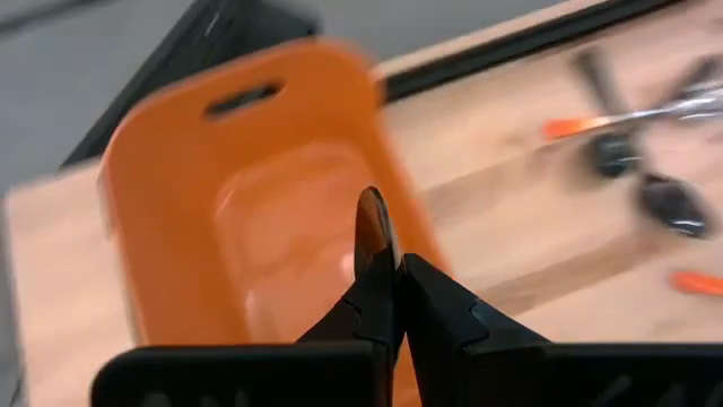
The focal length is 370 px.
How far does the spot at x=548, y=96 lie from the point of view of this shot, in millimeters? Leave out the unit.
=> 362
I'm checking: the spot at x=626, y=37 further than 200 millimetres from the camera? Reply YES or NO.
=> YES
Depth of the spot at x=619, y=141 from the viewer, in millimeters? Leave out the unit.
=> 339
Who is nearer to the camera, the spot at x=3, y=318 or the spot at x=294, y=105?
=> spot at x=294, y=105
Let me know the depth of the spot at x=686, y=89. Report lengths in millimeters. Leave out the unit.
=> 357
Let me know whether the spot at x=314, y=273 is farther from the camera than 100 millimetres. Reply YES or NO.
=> YES
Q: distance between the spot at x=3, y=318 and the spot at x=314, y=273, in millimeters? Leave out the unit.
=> 319
